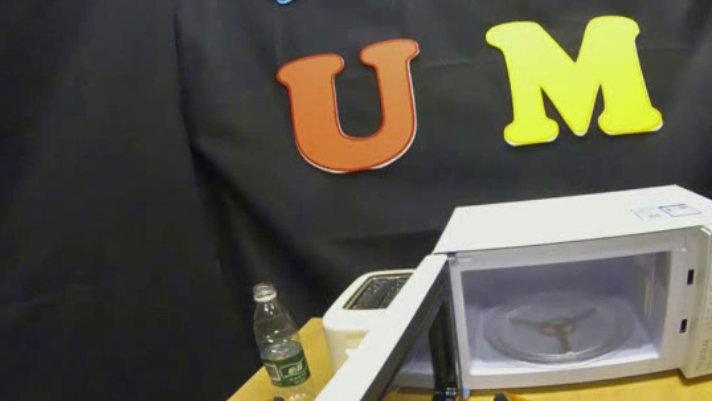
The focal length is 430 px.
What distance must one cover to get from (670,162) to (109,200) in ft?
3.64

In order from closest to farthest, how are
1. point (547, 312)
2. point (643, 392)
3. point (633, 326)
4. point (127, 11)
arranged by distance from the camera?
point (643, 392), point (633, 326), point (547, 312), point (127, 11)

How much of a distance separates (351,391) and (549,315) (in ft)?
1.53

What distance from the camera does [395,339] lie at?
28.0 cm

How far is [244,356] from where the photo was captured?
93.0 centimetres

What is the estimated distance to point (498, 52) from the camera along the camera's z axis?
765 mm

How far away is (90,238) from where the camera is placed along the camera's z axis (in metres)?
0.69

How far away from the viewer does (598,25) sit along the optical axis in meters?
0.70

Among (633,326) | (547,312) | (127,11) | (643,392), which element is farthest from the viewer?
(127,11)

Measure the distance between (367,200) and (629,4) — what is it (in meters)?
0.74

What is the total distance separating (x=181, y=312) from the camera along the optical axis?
824 mm

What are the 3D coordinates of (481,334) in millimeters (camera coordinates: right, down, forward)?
(179, 220, 566)

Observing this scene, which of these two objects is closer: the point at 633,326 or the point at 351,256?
the point at 633,326

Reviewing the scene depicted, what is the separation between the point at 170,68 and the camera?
0.85 metres

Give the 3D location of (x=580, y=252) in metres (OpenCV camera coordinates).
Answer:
(0.240, 0.062, 0.406)

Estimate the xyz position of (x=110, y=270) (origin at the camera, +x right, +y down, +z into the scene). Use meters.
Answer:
(-0.480, 0.146, 0.714)

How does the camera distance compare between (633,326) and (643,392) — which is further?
(633,326)

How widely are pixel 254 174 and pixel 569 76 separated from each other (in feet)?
2.26

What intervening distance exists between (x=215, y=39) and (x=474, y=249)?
0.79 m

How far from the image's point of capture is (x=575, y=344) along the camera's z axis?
48.0 cm

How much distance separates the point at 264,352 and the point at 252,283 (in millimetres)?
459

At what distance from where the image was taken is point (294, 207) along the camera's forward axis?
878mm
